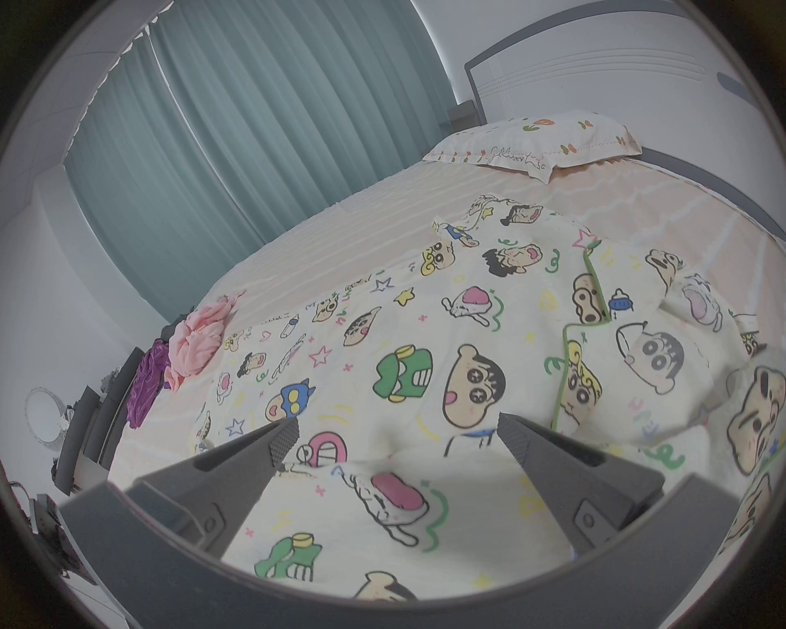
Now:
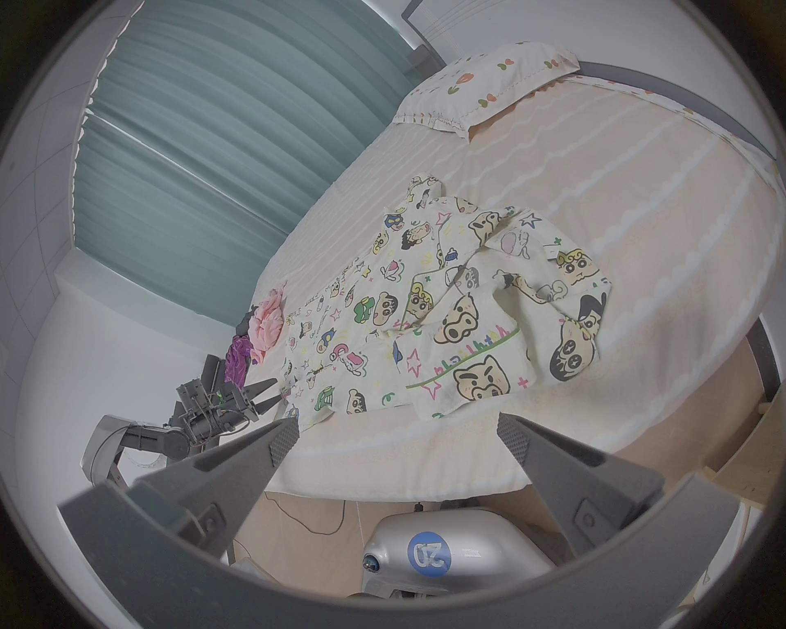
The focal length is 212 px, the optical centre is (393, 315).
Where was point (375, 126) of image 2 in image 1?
[394, 166]
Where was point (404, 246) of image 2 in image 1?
[495, 270]
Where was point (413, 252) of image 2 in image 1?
[515, 284]
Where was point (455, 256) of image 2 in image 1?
[627, 304]
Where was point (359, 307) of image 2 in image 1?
[390, 364]
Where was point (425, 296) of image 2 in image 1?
[584, 375]
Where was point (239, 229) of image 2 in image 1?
[216, 220]
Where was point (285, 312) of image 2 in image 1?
[229, 329]
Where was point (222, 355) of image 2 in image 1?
[150, 354]
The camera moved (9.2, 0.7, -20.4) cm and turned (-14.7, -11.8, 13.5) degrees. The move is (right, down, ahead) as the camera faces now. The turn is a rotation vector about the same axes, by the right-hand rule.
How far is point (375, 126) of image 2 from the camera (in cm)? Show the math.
Match in image 1: (394, 166)
Lens distortion: too large to triangulate
Depth: about 114.6 cm
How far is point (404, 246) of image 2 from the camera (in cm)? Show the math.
Match in image 1: (495, 270)
Lens distortion: small
With the camera's turn undone = (495, 270) rotated by (14.7, 11.8, -13.5) degrees = (548, 161)
Disparity in x = 548 - 404 = 144 px
Pixels from centre = 548 - 393 = 155 px
Depth = (focal length * move right - pixels from centre * move ahead) / disparity = (212 * 9.2 - 155 * (-20.4)) / 144 = (1950.4 - (-3162)) / 144 = 5112.4 / 144 = 35.5 cm
